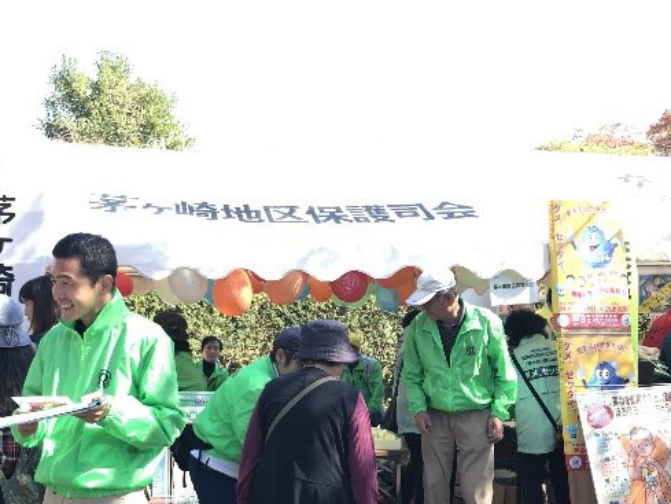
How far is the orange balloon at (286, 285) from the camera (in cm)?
784.8
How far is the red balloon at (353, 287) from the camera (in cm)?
798.0
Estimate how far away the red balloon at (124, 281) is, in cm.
808.6
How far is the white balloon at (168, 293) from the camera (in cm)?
839.8
